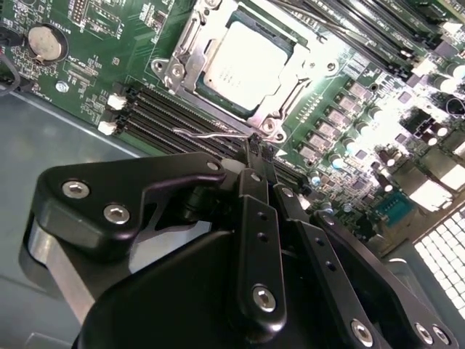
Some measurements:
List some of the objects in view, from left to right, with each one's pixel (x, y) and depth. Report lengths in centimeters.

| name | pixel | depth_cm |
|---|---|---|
| black RAM slot | [134, 130] | 20.4 |
| black RAM slot | [153, 116] | 20.0 |
| black RAM slot | [159, 131] | 20.5 |
| black RAM slot | [198, 124] | 20.2 |
| silver CPU processor | [248, 64] | 17.4 |
| black RAM slot | [282, 171] | 21.7 |
| green computer motherboard | [352, 99] | 18.7 |
| black RAM slot | [383, 12] | 16.1 |
| black RAM slot | [392, 51] | 17.0 |
| black RAM slot | [394, 69] | 17.3 |
| black RAM slot | [403, 51] | 16.8 |

